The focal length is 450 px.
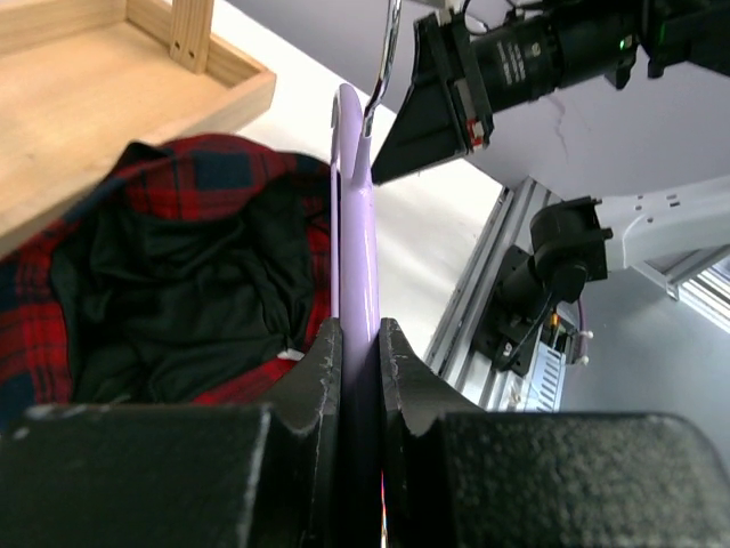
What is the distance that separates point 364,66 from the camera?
2.565ft

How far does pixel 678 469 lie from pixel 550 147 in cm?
76.6

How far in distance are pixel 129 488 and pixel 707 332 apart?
2.713 ft

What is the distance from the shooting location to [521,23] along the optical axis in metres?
0.306

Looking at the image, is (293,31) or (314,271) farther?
(293,31)

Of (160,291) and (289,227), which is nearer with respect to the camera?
(160,291)

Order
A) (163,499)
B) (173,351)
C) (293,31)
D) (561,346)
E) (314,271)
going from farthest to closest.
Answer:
(293,31) → (561,346) → (314,271) → (173,351) → (163,499)

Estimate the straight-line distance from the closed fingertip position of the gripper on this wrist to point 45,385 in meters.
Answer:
0.183

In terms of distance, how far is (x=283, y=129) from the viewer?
0.597 meters

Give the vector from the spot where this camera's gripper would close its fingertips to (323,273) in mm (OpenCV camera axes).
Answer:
(-37, -16, 255)

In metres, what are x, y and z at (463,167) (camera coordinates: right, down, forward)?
(0.154, -0.164, 0.709)

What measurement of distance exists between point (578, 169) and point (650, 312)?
245 millimetres

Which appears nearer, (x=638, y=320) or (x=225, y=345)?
(x=225, y=345)

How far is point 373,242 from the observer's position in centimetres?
15.0

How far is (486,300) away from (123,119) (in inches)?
18.22

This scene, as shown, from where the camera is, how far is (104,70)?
533 mm

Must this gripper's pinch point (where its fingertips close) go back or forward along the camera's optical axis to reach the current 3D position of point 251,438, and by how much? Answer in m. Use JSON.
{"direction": "back", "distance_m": 0.111}

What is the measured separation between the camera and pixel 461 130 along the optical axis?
32.9cm

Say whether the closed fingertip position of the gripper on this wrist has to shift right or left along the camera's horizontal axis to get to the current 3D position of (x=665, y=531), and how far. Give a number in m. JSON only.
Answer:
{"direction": "right", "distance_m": 0.022}

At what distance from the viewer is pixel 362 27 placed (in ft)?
2.448

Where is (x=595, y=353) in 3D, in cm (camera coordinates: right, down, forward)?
(28.5, 10.2, 55.2)

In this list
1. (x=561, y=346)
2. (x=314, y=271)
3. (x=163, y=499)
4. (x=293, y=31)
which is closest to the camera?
(x=163, y=499)

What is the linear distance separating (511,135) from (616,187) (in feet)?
0.607

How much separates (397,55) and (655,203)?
49.4 cm

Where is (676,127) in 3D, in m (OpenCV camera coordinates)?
(0.430, -0.198, 0.616)

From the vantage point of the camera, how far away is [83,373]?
26.0cm

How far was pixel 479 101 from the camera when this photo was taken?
316mm
